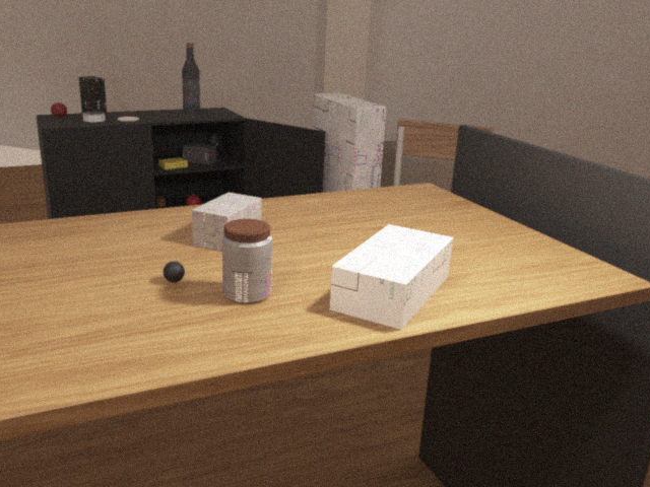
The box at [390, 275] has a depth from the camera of 91.2 cm.
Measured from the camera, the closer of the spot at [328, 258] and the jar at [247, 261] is the jar at [247, 261].
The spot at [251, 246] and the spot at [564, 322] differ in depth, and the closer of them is the spot at [251, 246].
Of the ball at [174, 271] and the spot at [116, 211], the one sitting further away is the spot at [116, 211].
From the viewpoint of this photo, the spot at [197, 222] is 115.8 cm away.
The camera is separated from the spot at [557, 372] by 145.7 cm.
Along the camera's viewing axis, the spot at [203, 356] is 82.0 cm out.
